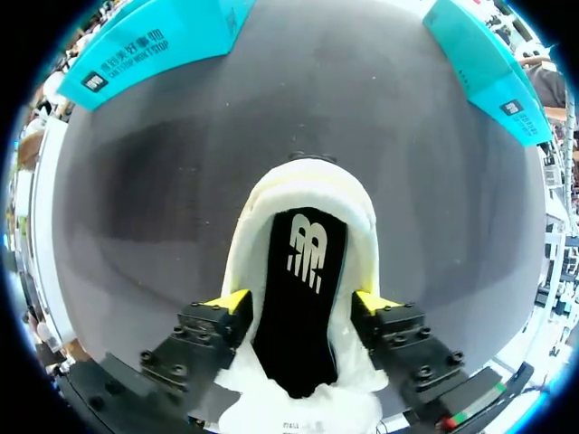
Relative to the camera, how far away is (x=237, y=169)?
0.581 ft

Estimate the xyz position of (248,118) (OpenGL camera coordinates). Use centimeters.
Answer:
(-5.8, 11.1, -17.6)

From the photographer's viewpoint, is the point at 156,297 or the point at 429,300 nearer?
the point at 156,297

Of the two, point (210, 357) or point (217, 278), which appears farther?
point (217, 278)

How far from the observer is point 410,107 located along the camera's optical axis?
18.8cm

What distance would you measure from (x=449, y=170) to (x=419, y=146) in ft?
0.190

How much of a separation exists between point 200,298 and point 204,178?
13.1cm

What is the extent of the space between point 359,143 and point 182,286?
25.1 cm

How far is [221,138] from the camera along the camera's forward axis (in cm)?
17.5

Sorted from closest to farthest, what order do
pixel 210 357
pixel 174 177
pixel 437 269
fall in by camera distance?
pixel 210 357, pixel 174 177, pixel 437 269

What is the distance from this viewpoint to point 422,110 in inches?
7.45

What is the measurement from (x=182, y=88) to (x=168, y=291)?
26.2cm

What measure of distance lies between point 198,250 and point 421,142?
288 millimetres

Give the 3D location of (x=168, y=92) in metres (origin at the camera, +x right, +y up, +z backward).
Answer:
(-0.185, 0.179, -0.167)

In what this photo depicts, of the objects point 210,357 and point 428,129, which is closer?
point 210,357

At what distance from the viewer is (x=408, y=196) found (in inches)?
7.45

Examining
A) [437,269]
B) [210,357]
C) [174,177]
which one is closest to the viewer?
[210,357]

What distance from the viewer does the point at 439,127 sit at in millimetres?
191

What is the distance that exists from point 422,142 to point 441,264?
158mm

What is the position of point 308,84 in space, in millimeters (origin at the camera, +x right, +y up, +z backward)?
(7, 160, -179)

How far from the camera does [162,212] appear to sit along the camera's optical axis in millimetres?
172

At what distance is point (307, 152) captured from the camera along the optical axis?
18.1cm

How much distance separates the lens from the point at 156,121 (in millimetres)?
168
